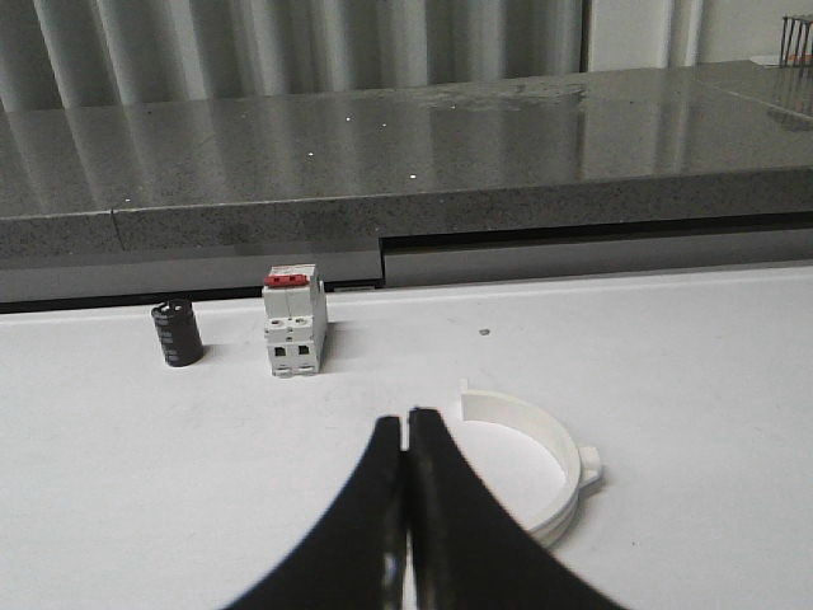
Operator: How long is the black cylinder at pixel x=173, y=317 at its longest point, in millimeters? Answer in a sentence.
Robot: Measured end to end, the black cylinder at pixel x=173, y=317 is approximately 53 mm.
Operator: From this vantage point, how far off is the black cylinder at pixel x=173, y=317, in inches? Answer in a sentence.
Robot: The z-distance from the camera to the black cylinder at pixel x=173, y=317 is 18.8 in.
